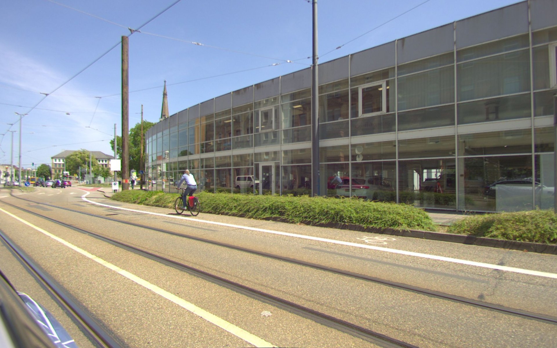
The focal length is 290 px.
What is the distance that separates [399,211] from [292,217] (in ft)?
11.0

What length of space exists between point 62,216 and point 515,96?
17.5 metres

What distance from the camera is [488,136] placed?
35.7 feet

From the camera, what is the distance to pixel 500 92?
10.2m

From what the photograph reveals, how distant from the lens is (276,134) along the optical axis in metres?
16.9

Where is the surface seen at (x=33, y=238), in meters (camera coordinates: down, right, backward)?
(1.62, -6.16, -7.42)

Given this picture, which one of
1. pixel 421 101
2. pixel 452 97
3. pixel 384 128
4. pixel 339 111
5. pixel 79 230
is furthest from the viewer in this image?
pixel 339 111

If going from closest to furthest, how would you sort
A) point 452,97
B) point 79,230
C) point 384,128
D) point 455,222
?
point 455,222
point 79,230
point 452,97
point 384,128

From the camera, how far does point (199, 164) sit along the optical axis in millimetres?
24667

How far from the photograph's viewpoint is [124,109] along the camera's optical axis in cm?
2315

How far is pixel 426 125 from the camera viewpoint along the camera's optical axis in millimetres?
11572

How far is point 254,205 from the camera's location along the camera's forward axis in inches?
436

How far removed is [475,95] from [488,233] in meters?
6.43

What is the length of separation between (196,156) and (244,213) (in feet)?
42.2

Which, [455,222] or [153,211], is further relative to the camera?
[153,211]

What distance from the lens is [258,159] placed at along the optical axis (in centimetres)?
1925

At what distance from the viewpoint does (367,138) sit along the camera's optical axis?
1313 centimetres

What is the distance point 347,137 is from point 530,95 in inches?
259

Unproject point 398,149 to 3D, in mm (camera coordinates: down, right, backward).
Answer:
(-974, 5252, -12223)

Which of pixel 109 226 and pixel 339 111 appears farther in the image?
pixel 339 111

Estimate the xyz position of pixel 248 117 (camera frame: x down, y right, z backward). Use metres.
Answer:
(-3.74, -1.75, -20.00)

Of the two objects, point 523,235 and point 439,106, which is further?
point 439,106

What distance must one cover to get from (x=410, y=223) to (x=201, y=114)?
1811 centimetres
